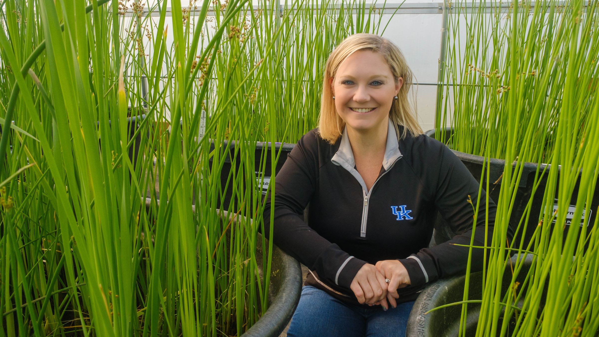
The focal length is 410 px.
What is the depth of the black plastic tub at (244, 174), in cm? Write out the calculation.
Opposite edges: (220, 145), (294, 145)
True size ≈ 27.9 cm
Apparent size = 294 - 220 = 74 px
Depth = focal length × true size / apparent size = 410 × 27.9 / 74 = 154.6 cm
